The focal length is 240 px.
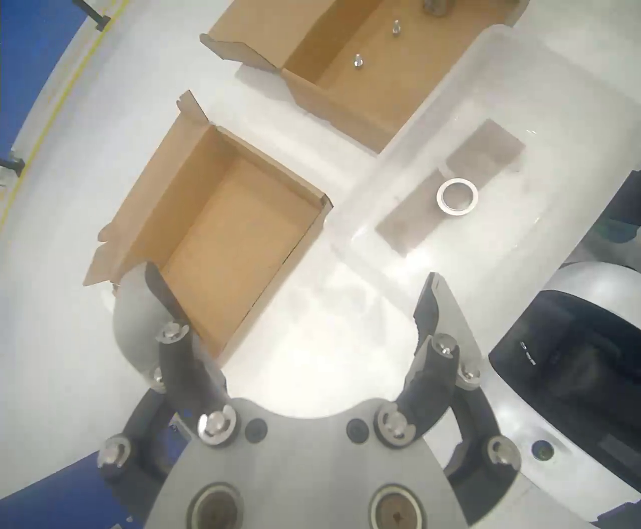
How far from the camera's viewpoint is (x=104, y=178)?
1.614 meters

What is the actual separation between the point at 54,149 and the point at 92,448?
2340 millimetres

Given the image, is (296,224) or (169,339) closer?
(169,339)

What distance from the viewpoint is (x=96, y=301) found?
5.034 ft

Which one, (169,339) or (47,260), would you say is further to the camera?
(47,260)

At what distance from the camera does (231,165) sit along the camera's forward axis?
1.367ft

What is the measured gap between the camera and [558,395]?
55.2 cm

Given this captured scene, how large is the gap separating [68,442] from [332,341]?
7.842 feet

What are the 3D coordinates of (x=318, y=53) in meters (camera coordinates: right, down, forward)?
(0.011, -0.324, 0.355)

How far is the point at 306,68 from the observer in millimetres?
358

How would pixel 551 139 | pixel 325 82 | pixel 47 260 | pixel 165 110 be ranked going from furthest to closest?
pixel 47 260 → pixel 165 110 → pixel 325 82 → pixel 551 139

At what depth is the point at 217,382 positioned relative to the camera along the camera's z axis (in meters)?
0.076

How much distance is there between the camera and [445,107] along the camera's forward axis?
0.301 metres

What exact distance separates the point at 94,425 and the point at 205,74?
7.730 ft

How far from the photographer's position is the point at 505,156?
0.988 feet

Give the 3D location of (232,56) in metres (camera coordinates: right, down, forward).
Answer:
(-0.144, -0.381, 0.421)

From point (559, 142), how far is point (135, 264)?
2.143ft
